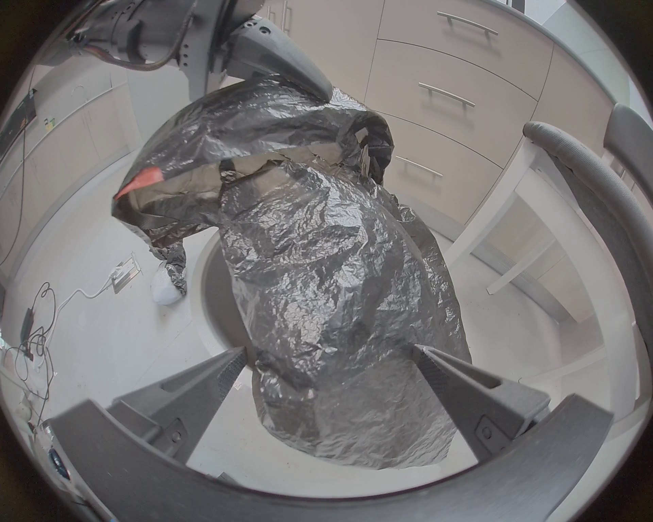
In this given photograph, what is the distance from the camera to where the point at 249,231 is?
0.096 metres

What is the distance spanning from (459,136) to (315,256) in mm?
560

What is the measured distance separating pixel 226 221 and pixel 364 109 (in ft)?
0.418

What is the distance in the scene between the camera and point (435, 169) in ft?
1.468

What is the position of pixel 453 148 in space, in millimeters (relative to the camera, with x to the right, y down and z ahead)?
(355, -317, 377)

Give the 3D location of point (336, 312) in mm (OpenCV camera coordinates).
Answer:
(4, 24, 80)

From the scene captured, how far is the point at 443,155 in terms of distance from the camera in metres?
0.408

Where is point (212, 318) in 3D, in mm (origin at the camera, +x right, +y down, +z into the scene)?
(-97, 49, 129)

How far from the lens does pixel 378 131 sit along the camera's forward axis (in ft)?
0.443

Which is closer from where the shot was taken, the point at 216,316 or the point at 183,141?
the point at 183,141

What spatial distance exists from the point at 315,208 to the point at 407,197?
59.7cm

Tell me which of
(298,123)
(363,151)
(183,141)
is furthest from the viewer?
(363,151)

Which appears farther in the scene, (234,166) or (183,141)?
(234,166)

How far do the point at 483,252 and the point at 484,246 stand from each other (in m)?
0.033

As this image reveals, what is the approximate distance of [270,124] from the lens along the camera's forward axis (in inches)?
3.26

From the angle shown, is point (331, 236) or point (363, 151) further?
point (363, 151)

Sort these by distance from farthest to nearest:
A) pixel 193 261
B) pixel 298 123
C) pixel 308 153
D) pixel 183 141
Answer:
pixel 193 261
pixel 308 153
pixel 298 123
pixel 183 141

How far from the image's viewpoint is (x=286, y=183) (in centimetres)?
10.3

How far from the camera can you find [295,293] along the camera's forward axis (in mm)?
83

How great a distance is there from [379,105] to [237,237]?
583 mm

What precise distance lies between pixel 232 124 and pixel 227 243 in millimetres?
69

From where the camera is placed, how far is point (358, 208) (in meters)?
0.103

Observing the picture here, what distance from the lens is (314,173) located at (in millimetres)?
107
